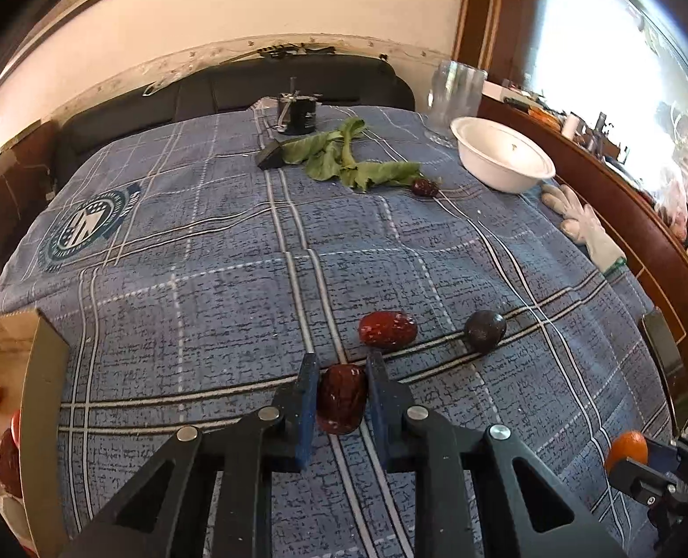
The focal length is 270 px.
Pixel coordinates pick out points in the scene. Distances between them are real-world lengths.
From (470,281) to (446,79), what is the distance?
361 millimetres

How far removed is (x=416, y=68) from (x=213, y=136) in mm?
1317

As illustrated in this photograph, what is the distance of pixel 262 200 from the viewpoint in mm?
223

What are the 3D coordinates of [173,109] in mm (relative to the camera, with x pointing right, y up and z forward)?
(-733, 743, 831)

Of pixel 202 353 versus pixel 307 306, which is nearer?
pixel 202 353

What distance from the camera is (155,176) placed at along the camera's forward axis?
0.259 m

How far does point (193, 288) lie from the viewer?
141 mm

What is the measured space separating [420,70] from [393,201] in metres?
1.433

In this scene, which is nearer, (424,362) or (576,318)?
(424,362)

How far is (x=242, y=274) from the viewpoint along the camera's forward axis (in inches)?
5.91

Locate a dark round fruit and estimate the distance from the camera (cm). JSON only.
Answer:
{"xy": [485, 331], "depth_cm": 13.4}

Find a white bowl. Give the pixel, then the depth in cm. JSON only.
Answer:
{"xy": [498, 171], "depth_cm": 26.0}

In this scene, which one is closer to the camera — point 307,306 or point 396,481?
point 396,481

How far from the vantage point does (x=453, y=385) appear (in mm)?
128

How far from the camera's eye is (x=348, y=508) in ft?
0.276

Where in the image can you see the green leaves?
(345,160)

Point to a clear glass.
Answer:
(454, 100)

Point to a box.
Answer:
(31, 391)

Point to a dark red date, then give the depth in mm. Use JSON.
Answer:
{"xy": [340, 404], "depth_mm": 105}

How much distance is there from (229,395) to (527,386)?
0.167m

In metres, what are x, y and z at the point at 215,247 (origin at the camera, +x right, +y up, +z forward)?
(-0.093, 0.024, 0.179)

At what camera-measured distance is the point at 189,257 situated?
0.172 m

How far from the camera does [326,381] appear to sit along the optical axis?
11.2 centimetres
